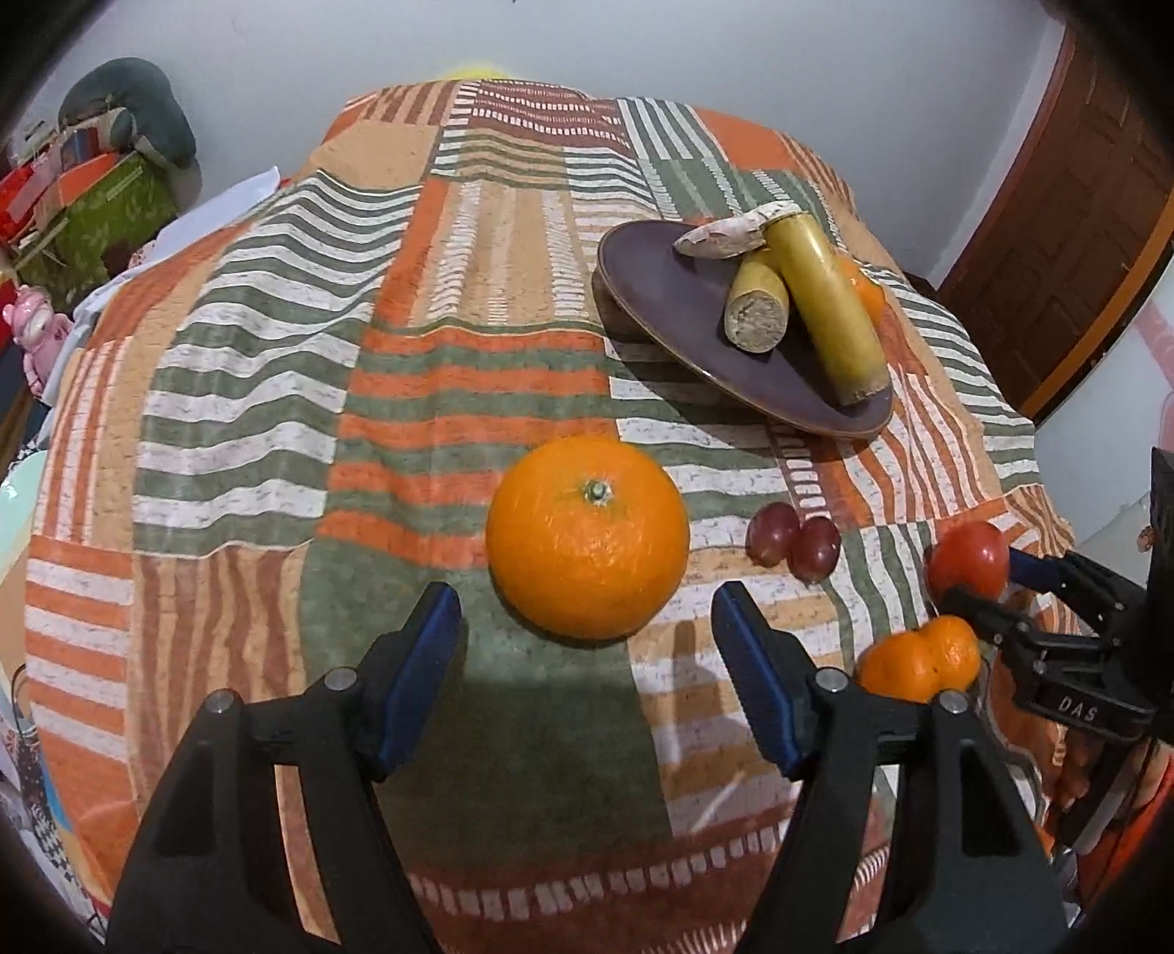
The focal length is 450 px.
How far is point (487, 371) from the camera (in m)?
0.189
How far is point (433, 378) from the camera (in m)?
0.182
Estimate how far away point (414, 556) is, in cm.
14.5
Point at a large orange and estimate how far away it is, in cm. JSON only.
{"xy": [588, 536], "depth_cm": 11.9}
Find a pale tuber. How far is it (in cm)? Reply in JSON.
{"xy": [720, 235], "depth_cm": 23.6}
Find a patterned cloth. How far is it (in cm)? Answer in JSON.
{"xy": [294, 368], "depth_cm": 15.7}
